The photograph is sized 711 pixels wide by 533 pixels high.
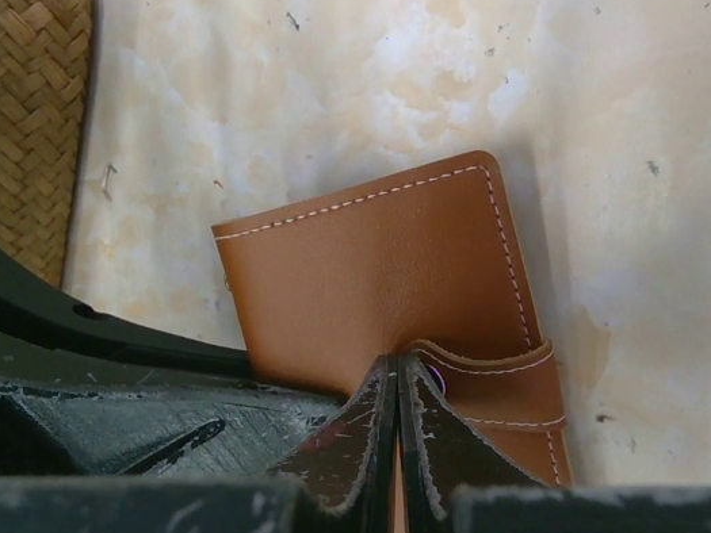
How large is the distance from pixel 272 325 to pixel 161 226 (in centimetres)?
10.7

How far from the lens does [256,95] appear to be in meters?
0.195

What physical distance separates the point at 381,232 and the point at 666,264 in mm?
65

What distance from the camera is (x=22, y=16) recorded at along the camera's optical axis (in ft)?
0.731

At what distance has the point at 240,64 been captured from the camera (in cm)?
19.7

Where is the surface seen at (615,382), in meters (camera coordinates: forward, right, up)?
(0.134, 0.063, -0.028)

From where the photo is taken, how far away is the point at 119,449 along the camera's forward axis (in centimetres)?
15.5

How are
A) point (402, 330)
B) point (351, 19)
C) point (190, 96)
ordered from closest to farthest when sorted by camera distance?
point (402, 330) < point (351, 19) < point (190, 96)

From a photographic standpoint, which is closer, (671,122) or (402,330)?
(671,122)

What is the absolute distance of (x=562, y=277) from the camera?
13.8 cm

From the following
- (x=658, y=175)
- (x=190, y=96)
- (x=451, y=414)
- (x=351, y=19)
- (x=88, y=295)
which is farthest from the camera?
(x=88, y=295)

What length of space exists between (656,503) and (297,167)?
0.550 ft

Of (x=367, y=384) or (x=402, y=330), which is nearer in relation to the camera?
(x=367, y=384)

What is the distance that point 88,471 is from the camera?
0.514ft

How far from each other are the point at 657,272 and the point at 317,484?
92 mm

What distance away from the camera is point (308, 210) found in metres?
0.143

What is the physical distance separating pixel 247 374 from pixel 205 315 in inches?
2.89

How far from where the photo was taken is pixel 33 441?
0.500 ft

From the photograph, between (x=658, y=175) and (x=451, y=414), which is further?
(x=658, y=175)

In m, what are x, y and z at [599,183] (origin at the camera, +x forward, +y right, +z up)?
(0.129, 0.056, 0.019)

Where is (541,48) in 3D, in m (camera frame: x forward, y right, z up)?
(0.133, 0.043, 0.051)

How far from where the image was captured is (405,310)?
143 mm

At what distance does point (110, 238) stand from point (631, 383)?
0.730 feet
